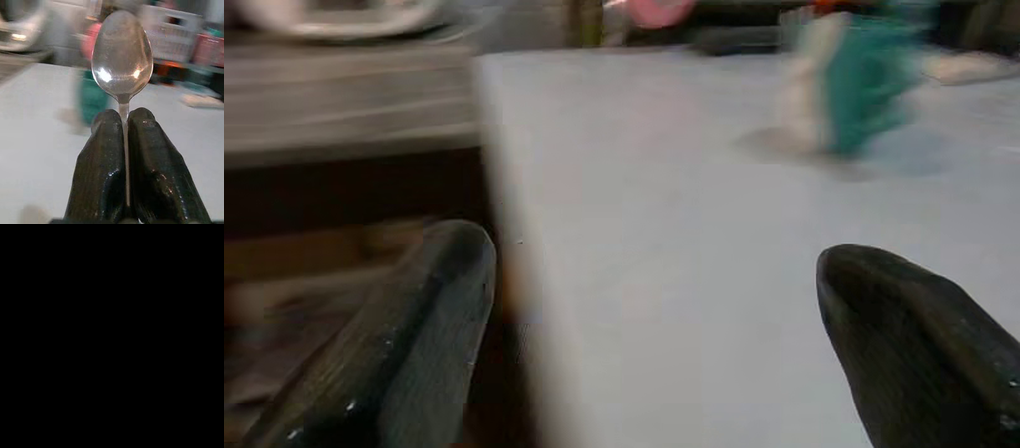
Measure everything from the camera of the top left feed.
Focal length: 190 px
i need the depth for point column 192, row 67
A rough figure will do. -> Around 31 inches
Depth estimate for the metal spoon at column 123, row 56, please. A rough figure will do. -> Around 5 inches
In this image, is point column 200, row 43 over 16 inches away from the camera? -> Yes
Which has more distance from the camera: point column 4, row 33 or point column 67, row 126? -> Point column 4, row 33
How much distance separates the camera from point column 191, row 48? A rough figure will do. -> Around 32 inches
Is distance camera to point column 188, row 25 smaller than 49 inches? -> Yes
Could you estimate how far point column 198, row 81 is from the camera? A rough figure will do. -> Around 31 inches
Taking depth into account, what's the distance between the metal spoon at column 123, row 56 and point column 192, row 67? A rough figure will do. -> Around 30 inches
